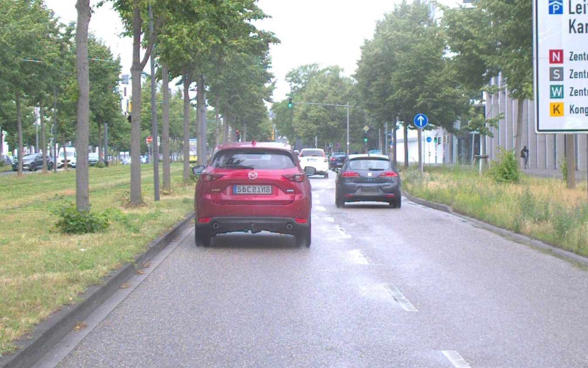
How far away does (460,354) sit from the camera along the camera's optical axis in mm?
11505

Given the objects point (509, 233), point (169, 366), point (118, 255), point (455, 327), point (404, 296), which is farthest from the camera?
point (509, 233)

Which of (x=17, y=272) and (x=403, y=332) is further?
(x=17, y=272)

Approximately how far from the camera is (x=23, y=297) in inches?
535

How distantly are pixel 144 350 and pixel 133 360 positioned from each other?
0.74 meters

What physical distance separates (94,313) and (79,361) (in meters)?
2.62

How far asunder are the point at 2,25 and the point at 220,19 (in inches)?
922

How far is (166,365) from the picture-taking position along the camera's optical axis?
10516 mm

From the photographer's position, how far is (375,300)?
51.4 ft

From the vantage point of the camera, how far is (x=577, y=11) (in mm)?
29841

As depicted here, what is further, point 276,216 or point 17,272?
point 276,216

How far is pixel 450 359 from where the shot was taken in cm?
1107

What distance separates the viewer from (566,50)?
97.8ft

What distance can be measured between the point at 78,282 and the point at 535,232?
14.0m

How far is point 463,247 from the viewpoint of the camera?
24.1m

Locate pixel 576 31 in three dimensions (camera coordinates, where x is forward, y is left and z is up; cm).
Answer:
(2982, -562, 301)

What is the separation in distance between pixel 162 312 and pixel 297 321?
4.68 feet

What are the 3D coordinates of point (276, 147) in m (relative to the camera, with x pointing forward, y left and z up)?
(22.72, 0.27, 0.55)

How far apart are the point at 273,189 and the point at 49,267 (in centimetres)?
588

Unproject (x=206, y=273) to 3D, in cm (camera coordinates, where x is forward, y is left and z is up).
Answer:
(1878, 110, -111)

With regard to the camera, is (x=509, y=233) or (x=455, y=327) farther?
(x=509, y=233)

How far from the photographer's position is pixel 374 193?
39.5 metres

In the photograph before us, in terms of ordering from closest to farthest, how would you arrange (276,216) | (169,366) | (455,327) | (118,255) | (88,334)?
(169,366)
(88,334)
(455,327)
(118,255)
(276,216)
